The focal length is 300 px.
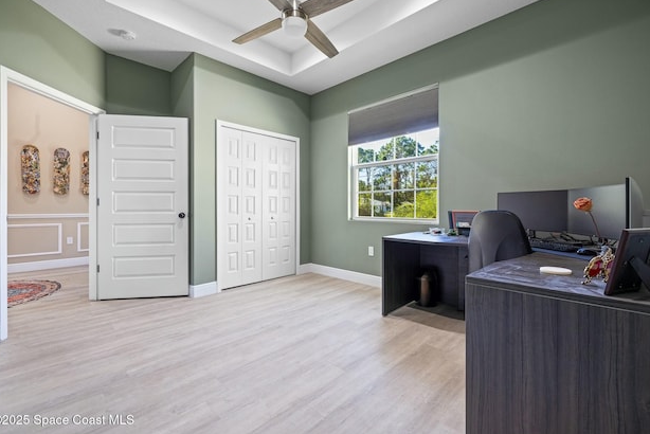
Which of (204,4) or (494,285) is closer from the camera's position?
(494,285)

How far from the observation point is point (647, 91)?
2.19 meters

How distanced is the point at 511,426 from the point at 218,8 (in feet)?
13.3

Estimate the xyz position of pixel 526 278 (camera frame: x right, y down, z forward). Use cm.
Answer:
(74, 23, 109)

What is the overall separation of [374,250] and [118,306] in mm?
3008

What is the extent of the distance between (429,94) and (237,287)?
11.0 feet

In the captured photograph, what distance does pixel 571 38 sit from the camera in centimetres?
250

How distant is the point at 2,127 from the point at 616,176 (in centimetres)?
478

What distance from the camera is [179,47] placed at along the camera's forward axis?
343cm

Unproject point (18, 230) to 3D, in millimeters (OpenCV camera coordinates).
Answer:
(-4889, 209, 4877)

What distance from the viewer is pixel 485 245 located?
6.76 ft

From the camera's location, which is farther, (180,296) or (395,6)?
(180,296)

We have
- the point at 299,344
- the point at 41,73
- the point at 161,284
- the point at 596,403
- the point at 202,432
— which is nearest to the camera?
the point at 596,403

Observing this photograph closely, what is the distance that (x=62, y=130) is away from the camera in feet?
17.4

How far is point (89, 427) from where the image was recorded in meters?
1.47

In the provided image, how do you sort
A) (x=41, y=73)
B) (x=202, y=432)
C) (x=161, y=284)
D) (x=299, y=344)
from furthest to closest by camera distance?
(x=161, y=284)
(x=41, y=73)
(x=299, y=344)
(x=202, y=432)

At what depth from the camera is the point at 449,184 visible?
3262 mm

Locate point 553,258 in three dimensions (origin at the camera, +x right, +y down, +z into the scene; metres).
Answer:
(1.24, 0.23, 1.61)

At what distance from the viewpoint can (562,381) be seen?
939 mm

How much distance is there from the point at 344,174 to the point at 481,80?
6.60 ft

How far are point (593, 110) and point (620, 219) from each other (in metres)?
1.13

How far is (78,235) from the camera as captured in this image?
5484mm

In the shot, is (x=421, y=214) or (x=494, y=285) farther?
(x=421, y=214)
